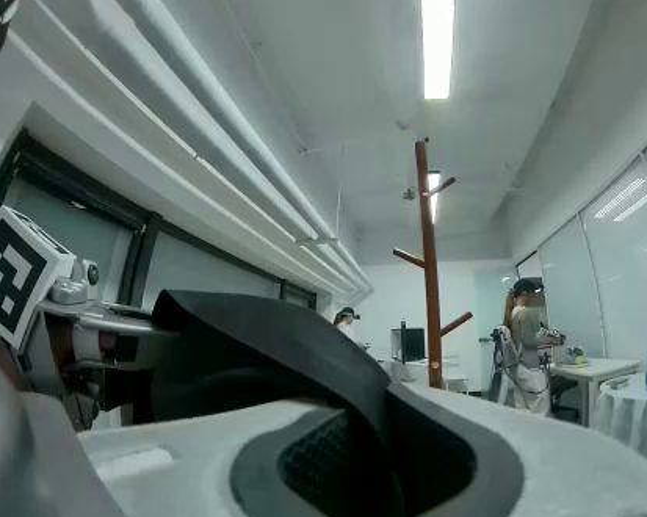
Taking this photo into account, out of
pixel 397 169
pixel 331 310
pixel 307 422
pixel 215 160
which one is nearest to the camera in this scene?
pixel 307 422

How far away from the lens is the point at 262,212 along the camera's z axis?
194.6 centimetres

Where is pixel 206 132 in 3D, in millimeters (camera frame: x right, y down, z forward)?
(-622, -638, 1129)

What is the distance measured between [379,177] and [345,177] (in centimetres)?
51.7

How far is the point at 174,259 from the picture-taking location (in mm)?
1722

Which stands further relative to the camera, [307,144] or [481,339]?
[481,339]

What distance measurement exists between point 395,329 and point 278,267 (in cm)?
217.9

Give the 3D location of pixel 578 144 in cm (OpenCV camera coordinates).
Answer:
(286.3, -141.9, 159.9)

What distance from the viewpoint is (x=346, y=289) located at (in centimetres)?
427.4

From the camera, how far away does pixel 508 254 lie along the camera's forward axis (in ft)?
12.550

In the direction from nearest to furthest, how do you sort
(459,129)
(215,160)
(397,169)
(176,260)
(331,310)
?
1. (215,160)
2. (176,260)
3. (459,129)
4. (397,169)
5. (331,310)

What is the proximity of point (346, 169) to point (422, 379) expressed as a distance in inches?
141.96

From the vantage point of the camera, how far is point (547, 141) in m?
2.198

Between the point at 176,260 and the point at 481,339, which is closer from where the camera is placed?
the point at 176,260

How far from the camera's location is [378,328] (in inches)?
170.67

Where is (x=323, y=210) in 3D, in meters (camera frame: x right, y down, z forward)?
(-0.010, -0.696, 3.442)

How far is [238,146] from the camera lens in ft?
3.954

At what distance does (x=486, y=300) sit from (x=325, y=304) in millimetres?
3029

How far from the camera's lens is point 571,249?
196.7 cm

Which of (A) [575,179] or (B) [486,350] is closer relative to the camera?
(A) [575,179]

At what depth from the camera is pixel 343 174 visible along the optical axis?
337.8cm

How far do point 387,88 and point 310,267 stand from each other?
7.216 feet

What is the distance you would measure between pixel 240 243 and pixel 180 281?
54.9 cm
